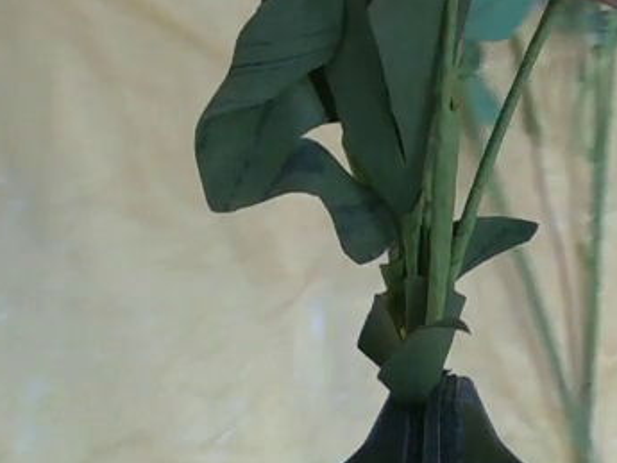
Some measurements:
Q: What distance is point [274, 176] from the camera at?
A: ~13 cm
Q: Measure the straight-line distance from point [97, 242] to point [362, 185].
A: ~17 cm
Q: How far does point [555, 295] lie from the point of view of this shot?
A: ~34 cm
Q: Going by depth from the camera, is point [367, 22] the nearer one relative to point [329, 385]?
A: yes
